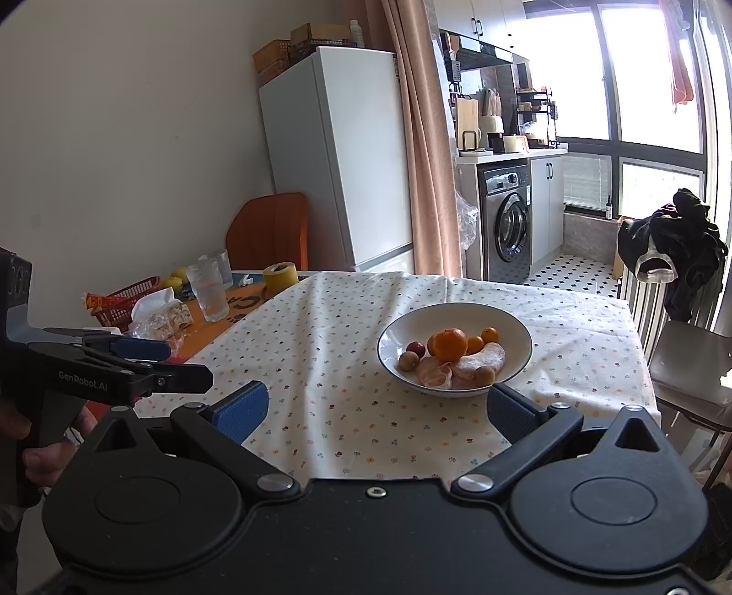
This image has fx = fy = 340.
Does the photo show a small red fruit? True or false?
True
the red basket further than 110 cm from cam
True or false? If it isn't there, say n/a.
False
